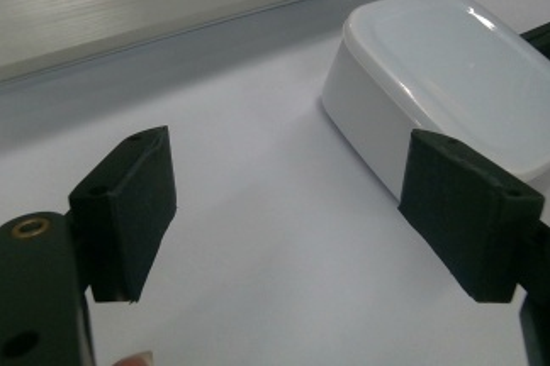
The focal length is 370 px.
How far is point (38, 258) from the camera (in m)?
0.064
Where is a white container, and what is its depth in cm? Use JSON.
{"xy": [435, 72], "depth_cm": 18.9}
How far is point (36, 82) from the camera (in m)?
0.211
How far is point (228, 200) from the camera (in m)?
0.194
